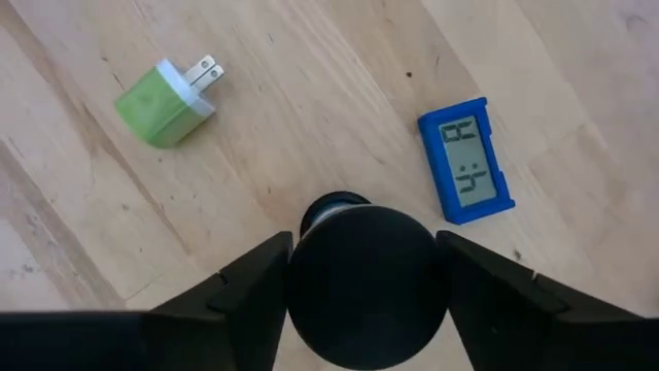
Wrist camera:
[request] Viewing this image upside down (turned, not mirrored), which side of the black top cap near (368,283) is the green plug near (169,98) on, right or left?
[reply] right
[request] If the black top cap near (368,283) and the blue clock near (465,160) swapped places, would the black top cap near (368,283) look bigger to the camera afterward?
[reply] no
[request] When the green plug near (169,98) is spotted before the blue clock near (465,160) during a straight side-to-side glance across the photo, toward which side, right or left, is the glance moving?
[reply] right
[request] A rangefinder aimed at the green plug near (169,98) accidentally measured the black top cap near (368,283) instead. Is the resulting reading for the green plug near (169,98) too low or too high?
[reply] too low
